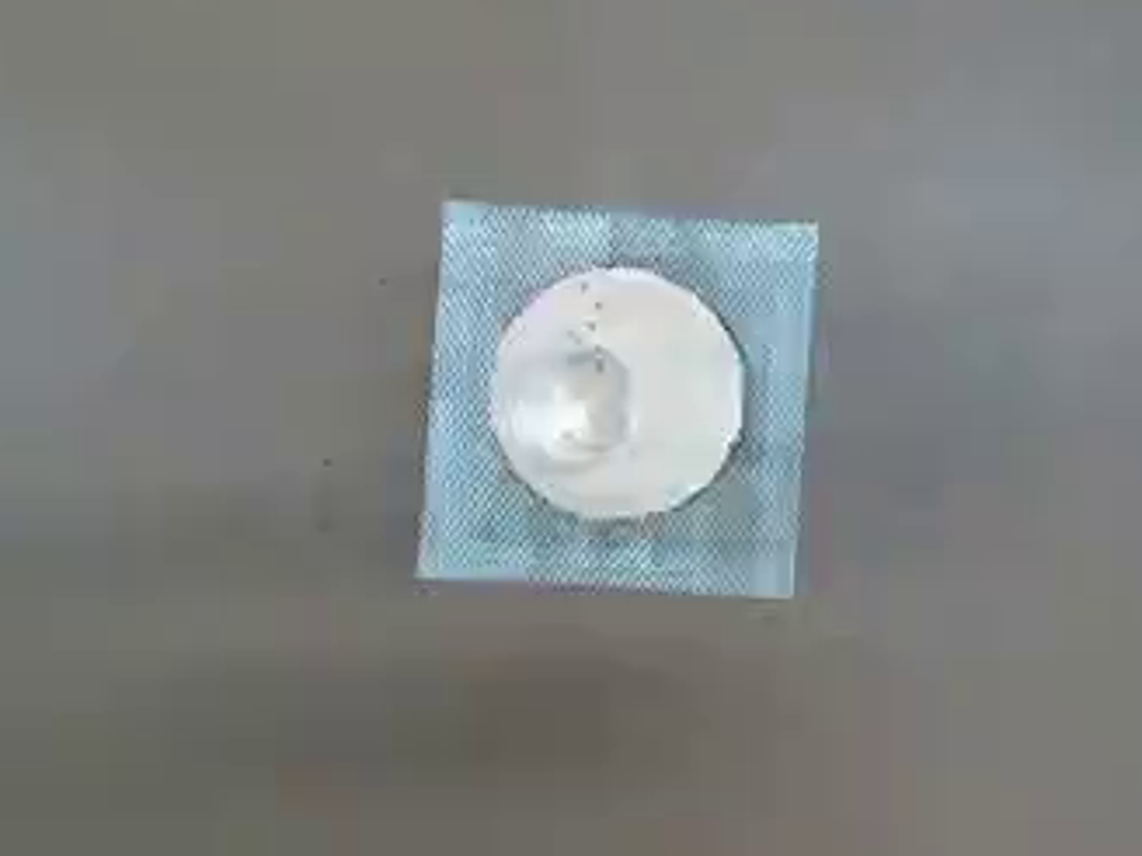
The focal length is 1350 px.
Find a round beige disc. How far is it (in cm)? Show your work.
Position in the image: (618, 391)
Opposite edges: (492, 394), (739, 394)
Span in pixels = 739 - 492 = 247 px
Real span ≈ 8.1 cm
Depth = focal length · real span / span in pixels = 1350 · 8.1 / 247 = 44.3 cm
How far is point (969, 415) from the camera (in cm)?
56.8
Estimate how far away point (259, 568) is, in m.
0.585
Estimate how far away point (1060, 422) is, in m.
0.567
